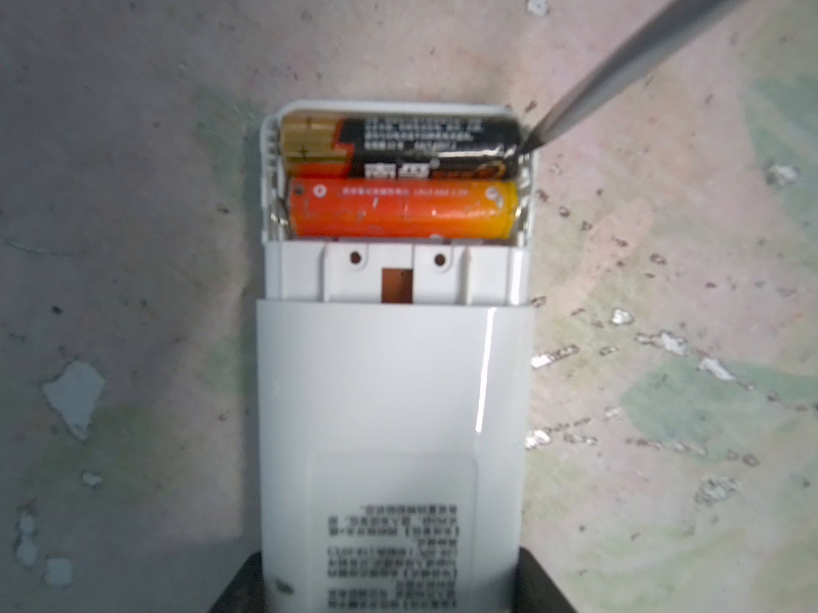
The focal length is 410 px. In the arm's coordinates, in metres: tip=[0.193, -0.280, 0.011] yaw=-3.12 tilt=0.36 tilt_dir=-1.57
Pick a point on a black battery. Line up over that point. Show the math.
Black battery: at (399, 145)
Going straight down, the gripper lands at: (381, 568)
Error right in the image ≈ 0.003 m
Error up in the image ≈ 0.085 m
Image right, in the arm's axes = (cos(yaw), sin(yaw)) = (cos(-3.12), sin(-3.12)) = (-1.000, -0.022)
Image up, in the arm's axes = (-sin(yaw), cos(yaw)) = (0.022, -1.000)
Move = error right * image right + error up * image up = 0.003 * (-1.000, -0.022) + 0.085 * (0.022, -1.000) = (-0.001, -0.085) m
Goal = tip + move = (0.193, -0.280) + (-0.001, -0.085) = (0.192, -0.365) m
Length of the move = sqrt((-0.001)^2 + (-0.085)^2) = 0.085 m
Lined up before the move (within 0.02 m)? 0.085 >= 0.02, so no
